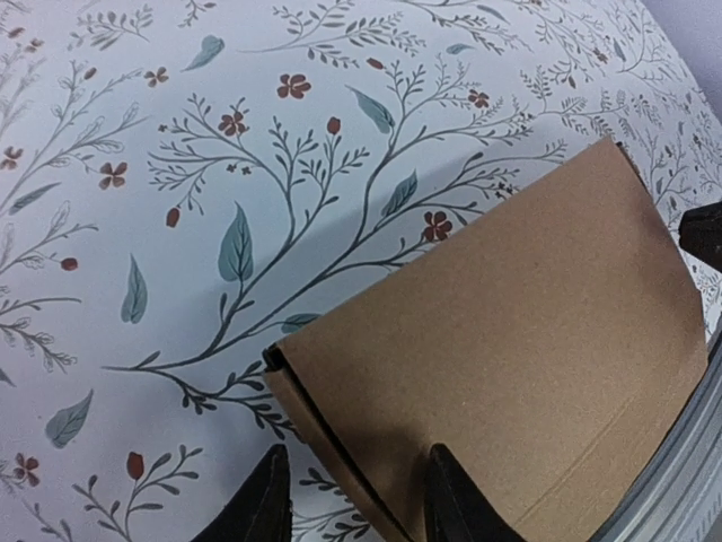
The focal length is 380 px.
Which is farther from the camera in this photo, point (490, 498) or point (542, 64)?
point (542, 64)

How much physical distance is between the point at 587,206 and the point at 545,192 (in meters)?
0.022

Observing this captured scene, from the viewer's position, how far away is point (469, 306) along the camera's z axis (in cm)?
10.8

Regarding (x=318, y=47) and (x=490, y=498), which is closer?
(x=490, y=498)

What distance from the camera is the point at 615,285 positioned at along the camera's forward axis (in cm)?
12.6

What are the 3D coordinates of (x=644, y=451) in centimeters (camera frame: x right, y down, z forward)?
(11.8, 7.7, 11.5)

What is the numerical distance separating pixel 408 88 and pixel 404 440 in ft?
0.551

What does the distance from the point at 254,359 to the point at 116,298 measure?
0.060 m

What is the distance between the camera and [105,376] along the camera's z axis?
0.403 ft

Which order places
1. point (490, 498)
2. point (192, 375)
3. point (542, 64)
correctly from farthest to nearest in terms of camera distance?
point (542, 64) → point (192, 375) → point (490, 498)

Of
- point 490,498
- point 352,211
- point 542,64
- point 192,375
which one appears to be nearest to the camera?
point 490,498

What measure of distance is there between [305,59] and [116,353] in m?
0.162

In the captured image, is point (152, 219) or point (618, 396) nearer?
point (618, 396)

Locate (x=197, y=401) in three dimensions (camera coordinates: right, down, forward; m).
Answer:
(-0.060, 0.051, 0.131)

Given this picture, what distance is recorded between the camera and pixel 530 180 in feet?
0.639

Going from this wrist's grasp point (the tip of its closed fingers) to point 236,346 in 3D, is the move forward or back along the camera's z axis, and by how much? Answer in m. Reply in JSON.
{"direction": "forward", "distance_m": 0.047}

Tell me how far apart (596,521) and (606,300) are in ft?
0.280

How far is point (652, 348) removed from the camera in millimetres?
126

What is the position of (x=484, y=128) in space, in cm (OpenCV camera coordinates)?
(7.0, -7.5, 19.4)

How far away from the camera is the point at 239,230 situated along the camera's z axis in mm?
149

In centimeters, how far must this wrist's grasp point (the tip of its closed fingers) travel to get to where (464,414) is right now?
3.2

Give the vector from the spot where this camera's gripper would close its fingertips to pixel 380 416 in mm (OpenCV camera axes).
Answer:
(6, -14, 1)

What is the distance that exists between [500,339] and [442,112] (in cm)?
13.1

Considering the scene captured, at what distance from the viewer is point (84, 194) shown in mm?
134

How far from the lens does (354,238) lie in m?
0.161

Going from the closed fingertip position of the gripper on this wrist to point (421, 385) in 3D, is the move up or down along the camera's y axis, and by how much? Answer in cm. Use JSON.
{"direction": "up", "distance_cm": 2.0}

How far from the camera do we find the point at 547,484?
0.334 ft
